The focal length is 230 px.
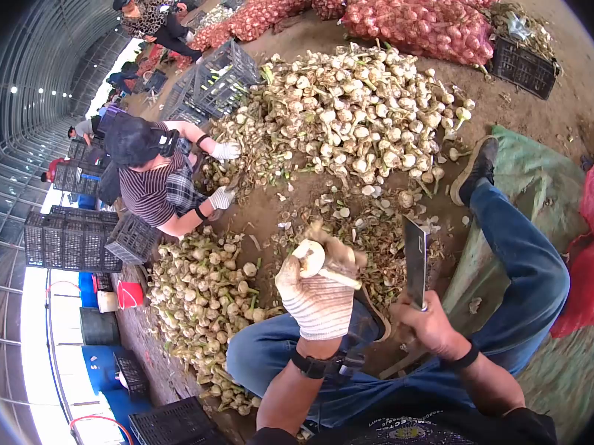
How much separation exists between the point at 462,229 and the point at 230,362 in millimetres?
732

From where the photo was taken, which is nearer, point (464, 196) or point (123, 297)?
point (464, 196)

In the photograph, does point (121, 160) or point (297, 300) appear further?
point (121, 160)

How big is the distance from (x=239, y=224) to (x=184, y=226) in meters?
0.26

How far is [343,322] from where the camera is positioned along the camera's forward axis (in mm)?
281

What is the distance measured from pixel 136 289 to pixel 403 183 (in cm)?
188.4

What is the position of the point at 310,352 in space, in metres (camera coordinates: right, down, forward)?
(0.019, 0.177, 0.276)

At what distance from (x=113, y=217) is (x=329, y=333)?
8.683 ft

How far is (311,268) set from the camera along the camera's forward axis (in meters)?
0.27

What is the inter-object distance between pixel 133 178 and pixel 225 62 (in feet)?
3.50

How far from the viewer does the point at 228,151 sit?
101.9 centimetres

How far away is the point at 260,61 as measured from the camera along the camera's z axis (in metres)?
1.27

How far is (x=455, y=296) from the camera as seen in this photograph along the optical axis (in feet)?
1.80

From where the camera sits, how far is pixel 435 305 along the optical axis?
272mm

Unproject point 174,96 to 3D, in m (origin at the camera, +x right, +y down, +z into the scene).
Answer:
(-0.939, -0.971, 1.370)

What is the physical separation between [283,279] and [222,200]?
0.76m

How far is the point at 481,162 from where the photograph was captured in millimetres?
512

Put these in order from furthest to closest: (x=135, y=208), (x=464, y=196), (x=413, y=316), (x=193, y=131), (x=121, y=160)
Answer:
(x=193, y=131), (x=135, y=208), (x=121, y=160), (x=464, y=196), (x=413, y=316)

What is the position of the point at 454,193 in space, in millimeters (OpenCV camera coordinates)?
(489, -92, 582)

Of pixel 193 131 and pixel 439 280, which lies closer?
pixel 439 280

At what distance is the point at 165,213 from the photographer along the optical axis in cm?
85.6

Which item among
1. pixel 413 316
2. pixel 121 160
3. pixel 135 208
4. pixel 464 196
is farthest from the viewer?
pixel 135 208

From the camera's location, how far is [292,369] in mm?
286
